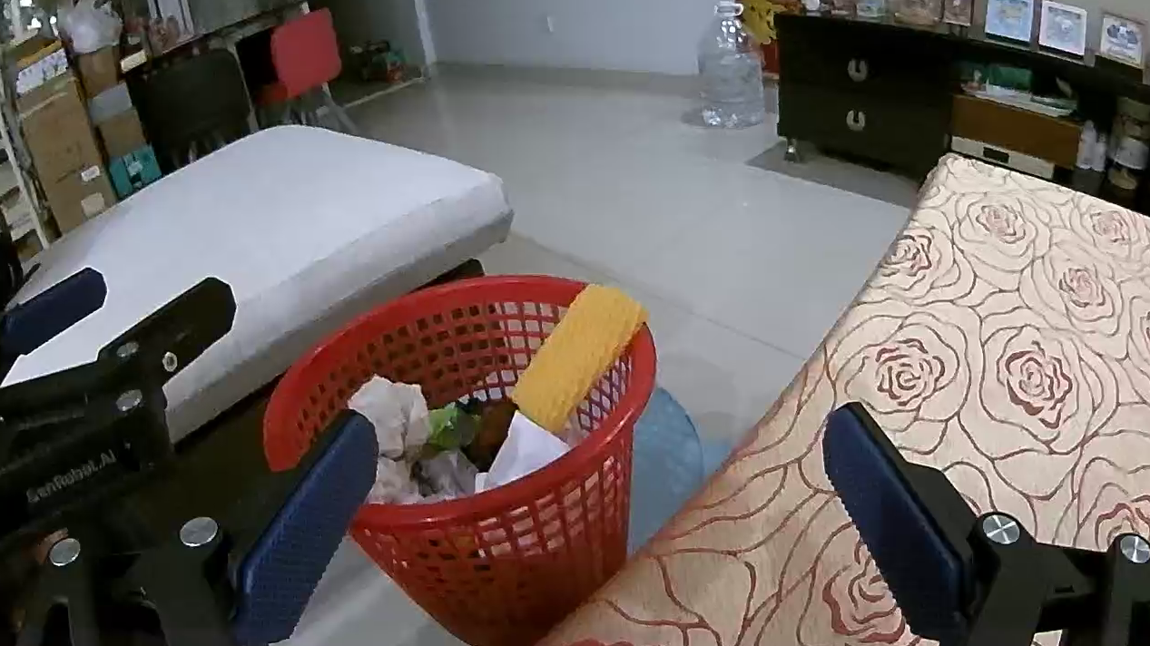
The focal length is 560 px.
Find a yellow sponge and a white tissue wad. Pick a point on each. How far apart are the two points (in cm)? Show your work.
Yellow sponge: at (603, 320), depth ≈ 28.0 cm
White tissue wad: at (532, 447), depth ≈ 26.5 cm
Offset across the image ≈ 7.1 cm
Depth offset = 28.0 − 26.5 = 1.5 cm
Total distance = √(offset across the image² + depth offset²) = √(7.1² + 1.5²) = 7.3 cm
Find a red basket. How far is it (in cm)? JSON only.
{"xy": [496, 566], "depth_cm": 22.6}
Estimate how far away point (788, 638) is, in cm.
19.3
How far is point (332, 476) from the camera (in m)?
0.088
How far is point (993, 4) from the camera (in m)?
1.005
